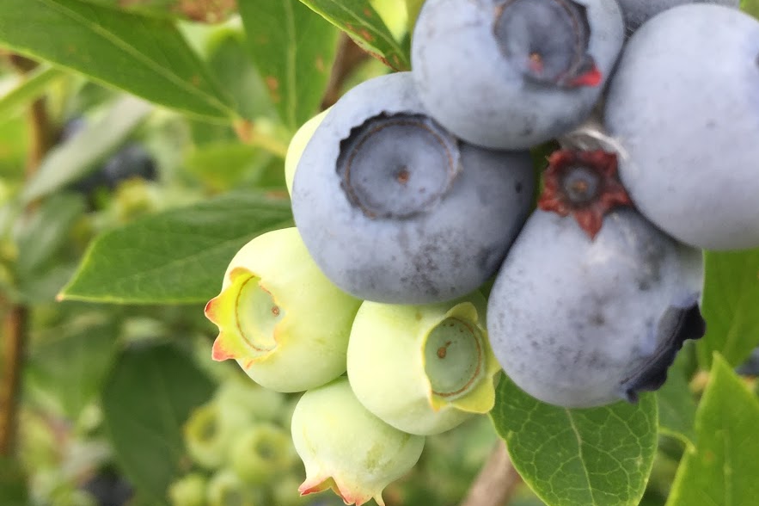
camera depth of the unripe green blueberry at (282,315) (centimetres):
9
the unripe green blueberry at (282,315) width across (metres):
0.01
